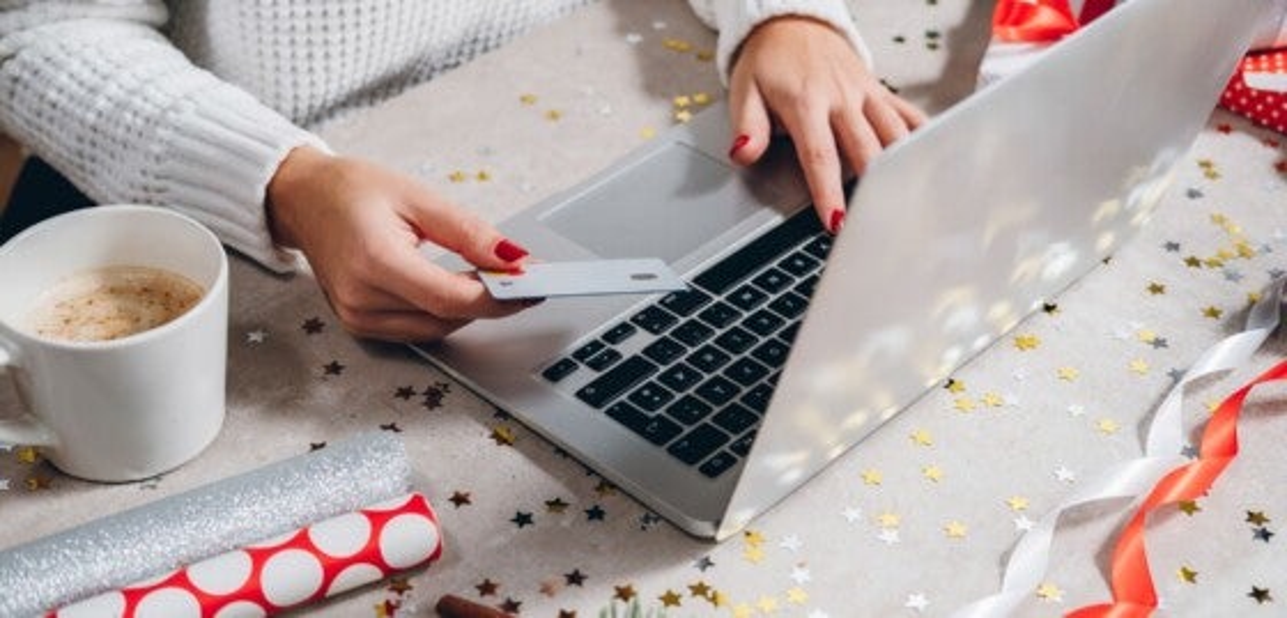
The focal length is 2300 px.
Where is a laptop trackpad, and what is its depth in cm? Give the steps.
Position in the image: (656, 207)
Edge pixels: (545, 223), (748, 189)
Apparent span = sqrt((748 - 545)**2 + (223 - 189)**2) = 206 px
Physical span ~ 10.5 cm
Depth = focal length * physical span / apparent span = 2300 * 10.5 / 206 = 117.2 cm
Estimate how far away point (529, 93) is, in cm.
126.3
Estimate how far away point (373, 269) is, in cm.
106.6
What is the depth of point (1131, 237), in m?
1.175
